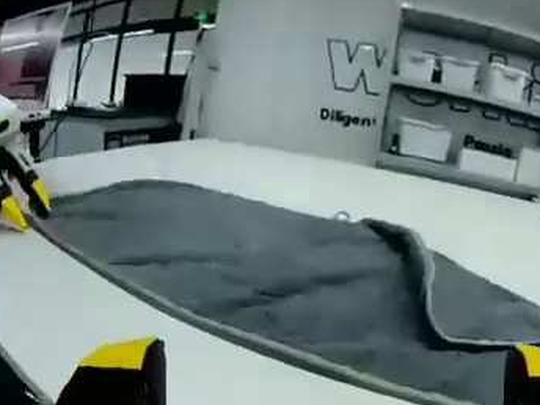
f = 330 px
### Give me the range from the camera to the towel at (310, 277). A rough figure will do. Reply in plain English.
The camera is 34 centimeters from the towel at (310, 277).

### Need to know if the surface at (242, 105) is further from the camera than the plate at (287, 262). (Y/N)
I don't see any plate in this image.

